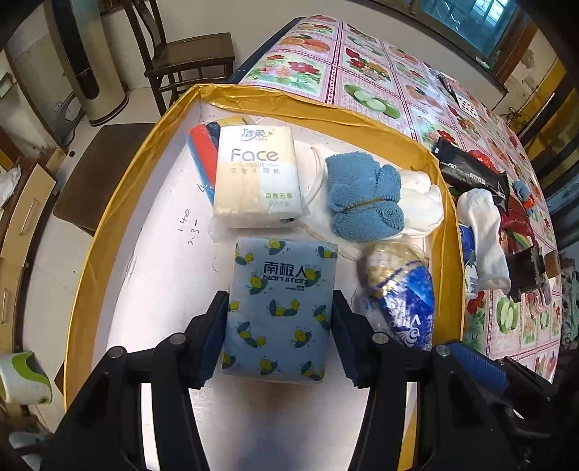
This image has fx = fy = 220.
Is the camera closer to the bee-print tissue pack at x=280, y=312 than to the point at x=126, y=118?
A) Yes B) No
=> A
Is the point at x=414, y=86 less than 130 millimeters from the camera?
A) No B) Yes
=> A
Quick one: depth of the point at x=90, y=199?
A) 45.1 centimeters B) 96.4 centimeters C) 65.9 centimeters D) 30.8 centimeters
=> A
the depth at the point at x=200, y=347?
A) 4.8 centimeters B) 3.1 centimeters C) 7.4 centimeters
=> C
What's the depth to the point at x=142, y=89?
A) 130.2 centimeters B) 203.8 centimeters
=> A
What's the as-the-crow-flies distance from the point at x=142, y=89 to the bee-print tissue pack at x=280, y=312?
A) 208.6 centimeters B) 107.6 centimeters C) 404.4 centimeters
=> A
